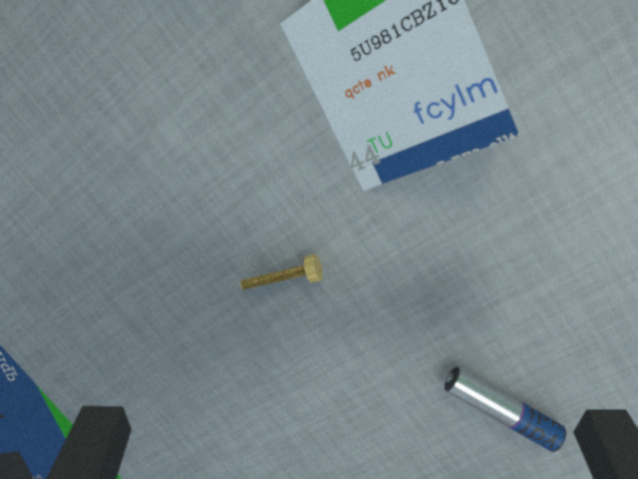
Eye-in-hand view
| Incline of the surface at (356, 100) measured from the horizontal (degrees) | 26 |
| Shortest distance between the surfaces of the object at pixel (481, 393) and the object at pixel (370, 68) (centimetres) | 7.2 |
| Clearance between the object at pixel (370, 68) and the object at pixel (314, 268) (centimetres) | 2.8 |
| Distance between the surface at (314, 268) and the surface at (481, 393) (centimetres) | 7.3 |
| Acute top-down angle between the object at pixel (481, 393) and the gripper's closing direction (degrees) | 27 |
